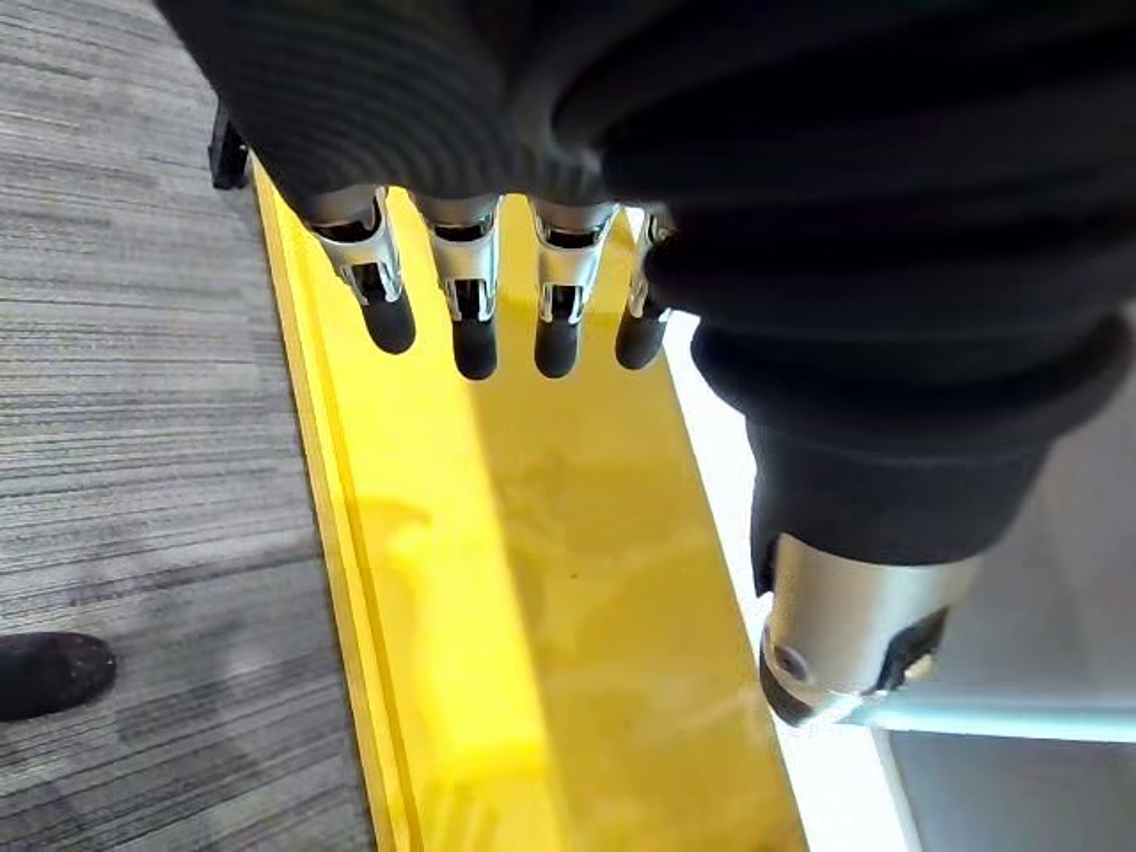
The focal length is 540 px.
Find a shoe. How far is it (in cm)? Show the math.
Location: (54, 673)
Edges: (57, 632), (57, 710)
Size in the image = 710 - 632 = 78 px
Real size ≈ 6.1 cm
Distance from the camera = focal length · real size / size in the image = 540 · 6.1 / 78 = 42.2 cm
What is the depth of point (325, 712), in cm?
53.4
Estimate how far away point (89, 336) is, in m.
0.509
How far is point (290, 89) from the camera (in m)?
0.064
